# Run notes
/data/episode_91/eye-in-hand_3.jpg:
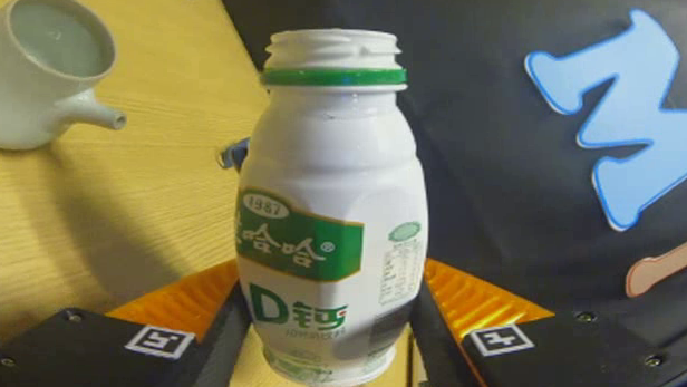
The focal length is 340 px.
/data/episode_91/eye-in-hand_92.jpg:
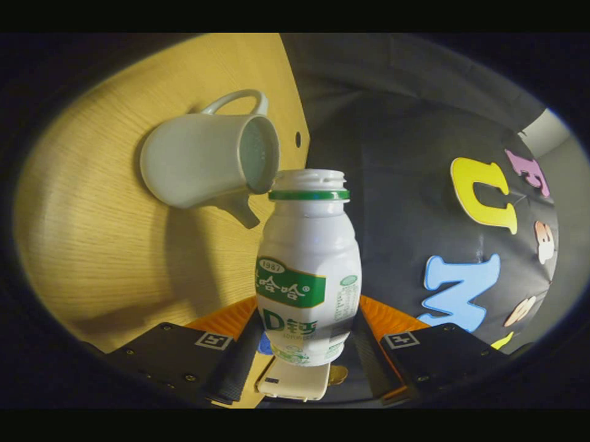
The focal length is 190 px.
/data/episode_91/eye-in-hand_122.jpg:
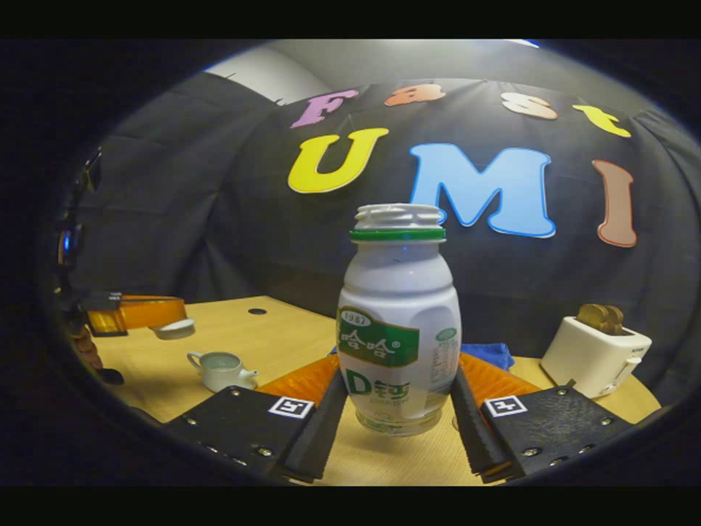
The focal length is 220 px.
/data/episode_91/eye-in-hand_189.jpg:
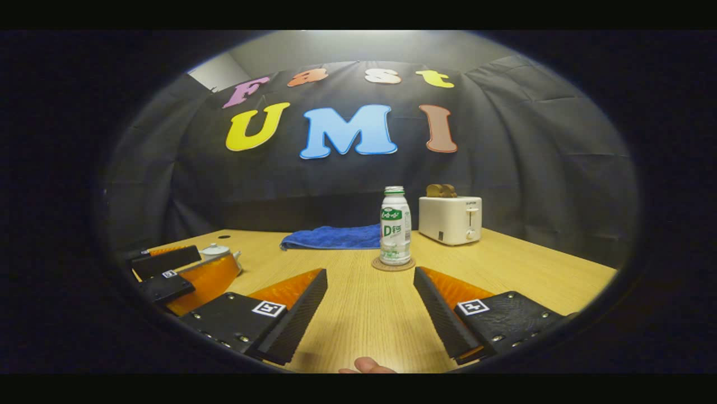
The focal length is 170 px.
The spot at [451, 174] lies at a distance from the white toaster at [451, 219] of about 301 mm.
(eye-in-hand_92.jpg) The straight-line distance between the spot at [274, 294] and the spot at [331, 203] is 58 mm.
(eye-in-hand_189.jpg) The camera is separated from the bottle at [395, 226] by 336 mm.
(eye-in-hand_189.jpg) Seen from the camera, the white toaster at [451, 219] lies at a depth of 431 mm.
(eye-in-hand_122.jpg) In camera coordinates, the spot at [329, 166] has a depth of 643 mm.
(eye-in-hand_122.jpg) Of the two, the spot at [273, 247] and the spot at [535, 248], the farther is the spot at [273, 247].
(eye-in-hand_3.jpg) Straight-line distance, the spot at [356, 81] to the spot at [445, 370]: 98 mm.
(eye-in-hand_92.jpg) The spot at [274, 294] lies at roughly 88 mm from the camera.
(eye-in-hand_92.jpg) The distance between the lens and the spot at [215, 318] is 90 mm.
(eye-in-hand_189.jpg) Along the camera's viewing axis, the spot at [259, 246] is 488 mm out.
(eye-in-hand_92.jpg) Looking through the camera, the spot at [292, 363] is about 98 mm away.
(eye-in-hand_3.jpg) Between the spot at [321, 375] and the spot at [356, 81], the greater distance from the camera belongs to the spot at [321, 375].
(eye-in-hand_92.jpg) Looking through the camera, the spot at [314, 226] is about 83 mm away.
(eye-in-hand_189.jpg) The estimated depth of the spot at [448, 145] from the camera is 582 mm.
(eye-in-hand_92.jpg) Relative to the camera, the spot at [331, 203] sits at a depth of 84 mm.
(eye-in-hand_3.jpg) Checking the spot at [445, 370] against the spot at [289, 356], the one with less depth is the spot at [445, 370].
